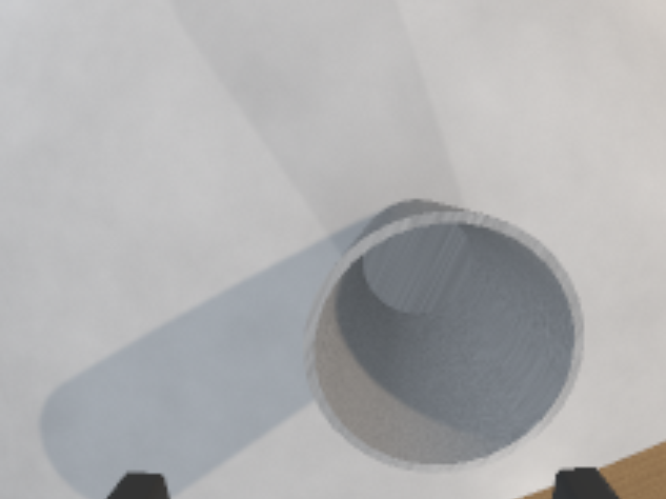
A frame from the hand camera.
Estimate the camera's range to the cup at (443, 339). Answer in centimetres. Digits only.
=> 22.0
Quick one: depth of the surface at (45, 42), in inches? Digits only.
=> 9.1
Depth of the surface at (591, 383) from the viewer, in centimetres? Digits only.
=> 25.3
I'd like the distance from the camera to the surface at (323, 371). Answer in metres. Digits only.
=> 0.153
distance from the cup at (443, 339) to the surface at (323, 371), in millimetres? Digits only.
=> 82
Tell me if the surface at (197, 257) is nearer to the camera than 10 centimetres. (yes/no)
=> No
